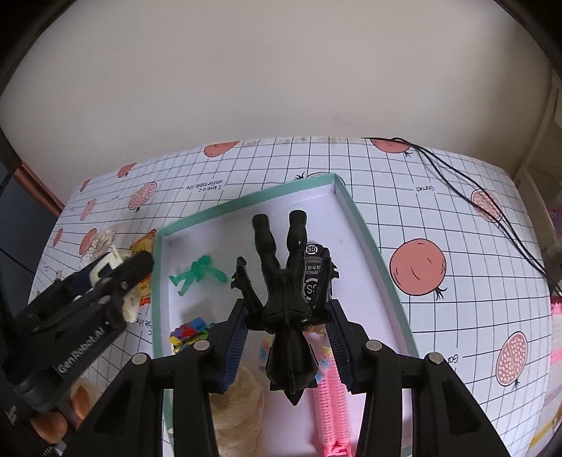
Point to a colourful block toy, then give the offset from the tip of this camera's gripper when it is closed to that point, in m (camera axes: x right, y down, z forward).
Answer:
(190, 332), offset (-0.082, 0.036, 0.035)

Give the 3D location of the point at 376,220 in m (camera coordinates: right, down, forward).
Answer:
(0.103, -0.030, 0.227)

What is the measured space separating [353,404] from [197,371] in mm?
153

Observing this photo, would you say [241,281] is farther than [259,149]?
No

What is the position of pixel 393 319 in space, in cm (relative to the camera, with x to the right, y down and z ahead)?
(9.6, 6.3, 16.6)

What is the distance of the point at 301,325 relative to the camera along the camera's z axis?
4.03 inches

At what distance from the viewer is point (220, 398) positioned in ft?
0.495

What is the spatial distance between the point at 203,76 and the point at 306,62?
18.1 centimetres

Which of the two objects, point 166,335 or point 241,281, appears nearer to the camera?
point 241,281

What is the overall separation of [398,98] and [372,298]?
1.049ft

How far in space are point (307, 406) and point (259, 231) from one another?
152 mm

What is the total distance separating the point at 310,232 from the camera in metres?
0.230

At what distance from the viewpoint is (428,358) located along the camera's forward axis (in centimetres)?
6.1

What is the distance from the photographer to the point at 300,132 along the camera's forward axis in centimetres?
35.9

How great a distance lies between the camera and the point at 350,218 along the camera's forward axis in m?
0.221

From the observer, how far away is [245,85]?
28.8 centimetres

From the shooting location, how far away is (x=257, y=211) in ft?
0.826

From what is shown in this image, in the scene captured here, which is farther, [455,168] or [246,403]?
[455,168]
